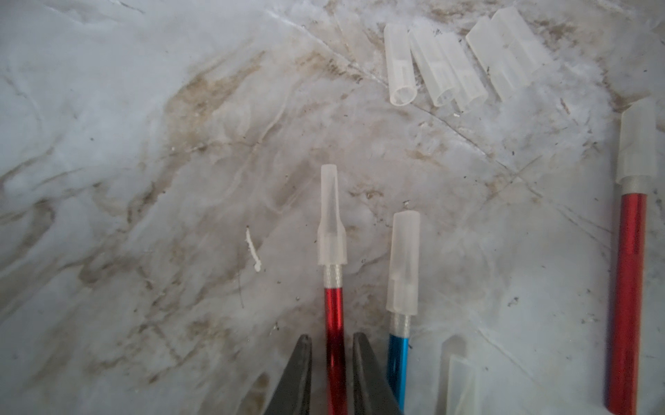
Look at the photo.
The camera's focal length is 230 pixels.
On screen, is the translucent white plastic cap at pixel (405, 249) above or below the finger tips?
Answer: above
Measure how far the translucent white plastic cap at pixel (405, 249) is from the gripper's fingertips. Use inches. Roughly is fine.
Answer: 2 in
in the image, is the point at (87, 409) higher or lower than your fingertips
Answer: lower
